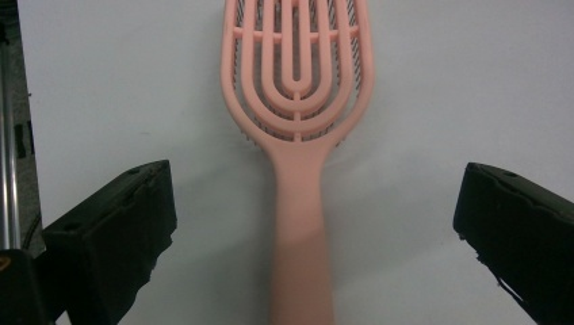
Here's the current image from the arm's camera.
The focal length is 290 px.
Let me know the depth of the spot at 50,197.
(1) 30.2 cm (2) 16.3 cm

2

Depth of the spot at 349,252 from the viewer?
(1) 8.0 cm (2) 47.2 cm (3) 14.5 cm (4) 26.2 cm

3

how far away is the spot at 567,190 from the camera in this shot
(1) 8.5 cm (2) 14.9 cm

2

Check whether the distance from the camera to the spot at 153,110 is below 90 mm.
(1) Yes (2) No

2

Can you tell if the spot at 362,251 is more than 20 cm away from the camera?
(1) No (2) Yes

1

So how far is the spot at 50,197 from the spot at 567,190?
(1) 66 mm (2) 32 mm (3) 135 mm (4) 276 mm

4

